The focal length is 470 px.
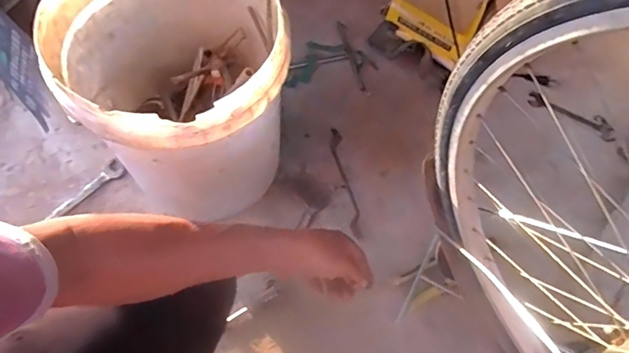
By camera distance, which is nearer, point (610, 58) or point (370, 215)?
point (370, 215)

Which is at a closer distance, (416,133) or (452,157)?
(452,157)

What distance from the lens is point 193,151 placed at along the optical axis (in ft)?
2.130

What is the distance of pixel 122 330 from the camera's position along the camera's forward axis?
48.8cm

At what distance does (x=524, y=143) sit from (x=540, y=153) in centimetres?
3.7

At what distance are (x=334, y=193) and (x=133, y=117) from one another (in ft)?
1.416

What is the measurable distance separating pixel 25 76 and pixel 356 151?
0.603 metres

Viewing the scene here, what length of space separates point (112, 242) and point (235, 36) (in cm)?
45.6

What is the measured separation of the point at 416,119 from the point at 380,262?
29.9cm

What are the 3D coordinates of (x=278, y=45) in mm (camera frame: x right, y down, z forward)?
(-44, -164, 581)

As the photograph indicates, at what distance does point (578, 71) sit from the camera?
1009 millimetres

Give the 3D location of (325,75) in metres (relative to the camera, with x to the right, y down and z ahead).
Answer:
(0.024, -0.219, 1.008)

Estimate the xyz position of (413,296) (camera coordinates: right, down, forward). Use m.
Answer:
(0.165, 0.202, 0.779)

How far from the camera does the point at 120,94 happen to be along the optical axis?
0.794m

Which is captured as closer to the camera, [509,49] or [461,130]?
[509,49]

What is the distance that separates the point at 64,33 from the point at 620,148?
3.341 feet

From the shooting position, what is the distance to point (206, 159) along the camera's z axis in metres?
0.663

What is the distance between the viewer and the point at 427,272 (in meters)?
0.790

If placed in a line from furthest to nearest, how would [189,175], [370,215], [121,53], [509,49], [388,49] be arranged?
1. [388,49]
2. [370,215]
3. [121,53]
4. [189,175]
5. [509,49]

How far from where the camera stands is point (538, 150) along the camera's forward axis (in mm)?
911

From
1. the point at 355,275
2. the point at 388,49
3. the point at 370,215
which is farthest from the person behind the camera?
the point at 388,49

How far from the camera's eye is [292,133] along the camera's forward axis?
36.47 inches

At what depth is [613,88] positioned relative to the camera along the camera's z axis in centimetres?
99.9
